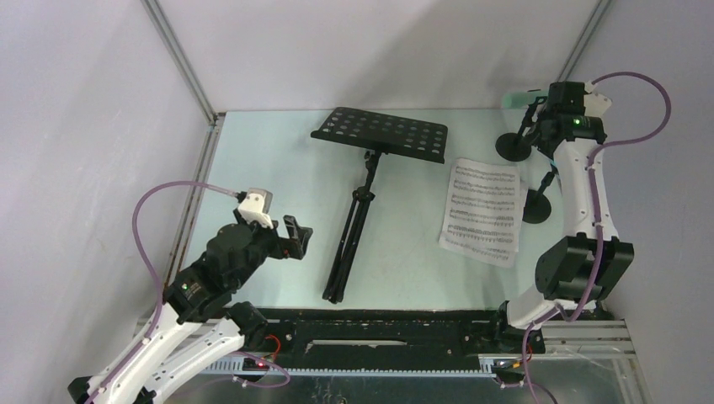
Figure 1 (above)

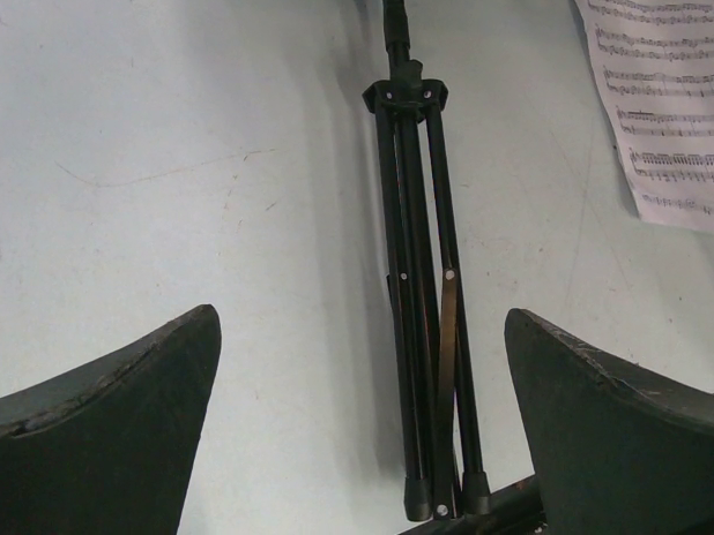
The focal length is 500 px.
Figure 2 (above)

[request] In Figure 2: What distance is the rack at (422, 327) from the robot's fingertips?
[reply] 0.202 m
